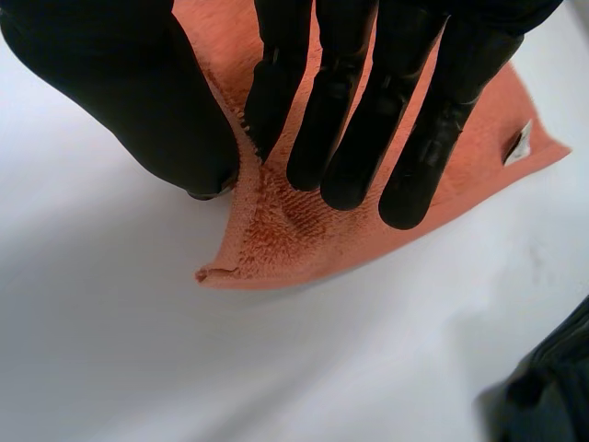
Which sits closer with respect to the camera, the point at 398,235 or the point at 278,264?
the point at 278,264

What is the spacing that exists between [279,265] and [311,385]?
2.48 inches

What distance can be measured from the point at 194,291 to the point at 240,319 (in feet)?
0.087

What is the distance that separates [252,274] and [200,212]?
0.135 feet

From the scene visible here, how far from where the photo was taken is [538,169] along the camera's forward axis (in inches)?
13.91

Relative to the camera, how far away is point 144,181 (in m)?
0.175

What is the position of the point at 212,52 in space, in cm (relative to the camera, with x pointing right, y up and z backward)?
(-4.5, 9.5, -20.7)

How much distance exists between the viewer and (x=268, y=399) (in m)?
0.173

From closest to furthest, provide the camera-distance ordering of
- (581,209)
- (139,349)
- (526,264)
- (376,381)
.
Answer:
1. (139,349)
2. (376,381)
3. (526,264)
4. (581,209)

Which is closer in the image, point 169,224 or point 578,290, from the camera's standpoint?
point 169,224

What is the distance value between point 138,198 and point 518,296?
0.927 feet

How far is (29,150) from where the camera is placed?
0.158m

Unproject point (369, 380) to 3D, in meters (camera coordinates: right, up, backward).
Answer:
(0.043, -0.090, -0.200)

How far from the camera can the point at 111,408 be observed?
0.485 ft

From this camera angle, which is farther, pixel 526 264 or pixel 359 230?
pixel 526 264

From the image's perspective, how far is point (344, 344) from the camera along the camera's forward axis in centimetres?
19.9

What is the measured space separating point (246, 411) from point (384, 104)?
0.477 feet

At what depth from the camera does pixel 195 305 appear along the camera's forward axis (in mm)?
171

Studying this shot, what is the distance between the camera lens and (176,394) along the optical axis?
0.157 meters

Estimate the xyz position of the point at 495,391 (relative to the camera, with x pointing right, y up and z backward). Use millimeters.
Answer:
(137, -116, -240)

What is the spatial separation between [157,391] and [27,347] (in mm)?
54

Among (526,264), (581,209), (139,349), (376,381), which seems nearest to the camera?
(139,349)

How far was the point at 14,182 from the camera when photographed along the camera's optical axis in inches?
6.03
